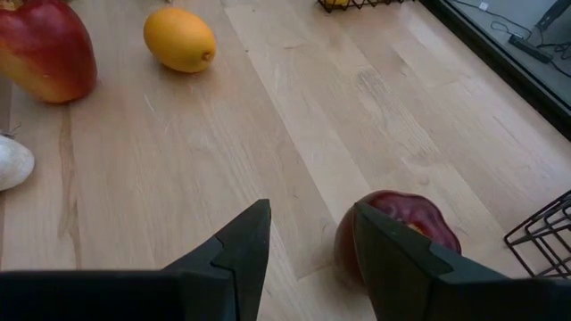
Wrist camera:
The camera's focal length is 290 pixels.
1. What's the planar correction from the current tool axis to the dark red apple seen at [425, 214]? Tell me briefly.
Approximately 70mm to the right and 32mm down.
